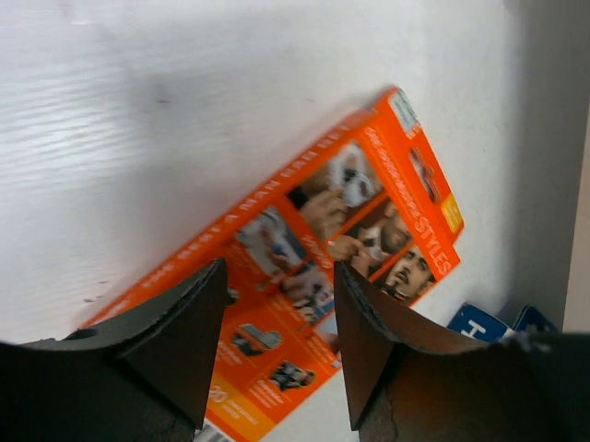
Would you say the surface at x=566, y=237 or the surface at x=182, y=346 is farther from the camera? the surface at x=566, y=237
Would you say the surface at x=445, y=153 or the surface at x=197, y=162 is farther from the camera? the surface at x=445, y=153
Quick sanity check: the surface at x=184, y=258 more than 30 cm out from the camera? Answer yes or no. no
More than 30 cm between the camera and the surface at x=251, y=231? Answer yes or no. no
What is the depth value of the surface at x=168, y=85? around 15.1 cm
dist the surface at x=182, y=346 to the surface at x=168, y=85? around 11.1 cm
